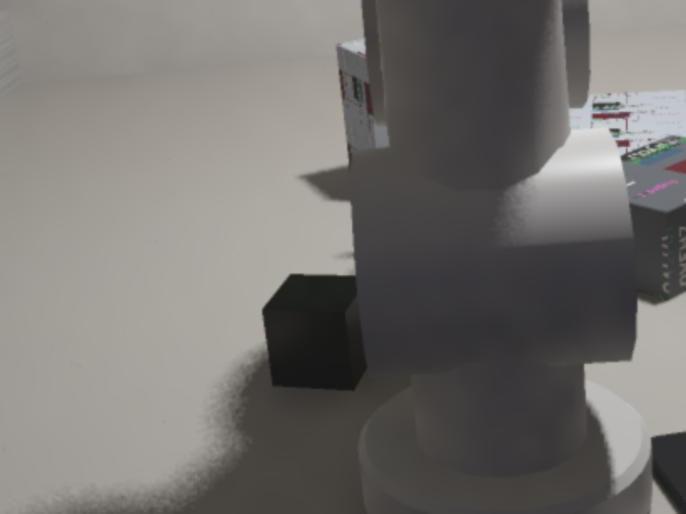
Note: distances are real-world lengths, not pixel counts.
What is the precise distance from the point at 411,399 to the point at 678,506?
14.0 centimetres

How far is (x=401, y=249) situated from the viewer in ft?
1.663

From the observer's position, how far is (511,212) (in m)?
0.506

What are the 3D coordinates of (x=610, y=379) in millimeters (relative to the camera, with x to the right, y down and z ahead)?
(154, 70, 699)

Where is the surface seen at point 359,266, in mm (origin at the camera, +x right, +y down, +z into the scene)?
(7, 4, 508)

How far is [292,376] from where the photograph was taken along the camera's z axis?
2.377 ft

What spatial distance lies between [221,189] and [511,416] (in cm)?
60.3

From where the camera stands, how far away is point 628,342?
1.707ft

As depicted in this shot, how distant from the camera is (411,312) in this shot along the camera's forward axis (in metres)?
0.511

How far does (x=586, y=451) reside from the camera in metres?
0.568

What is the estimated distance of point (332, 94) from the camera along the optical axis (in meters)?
1.384

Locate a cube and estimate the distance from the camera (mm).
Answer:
(314, 332), 708 mm

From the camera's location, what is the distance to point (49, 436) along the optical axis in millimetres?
702
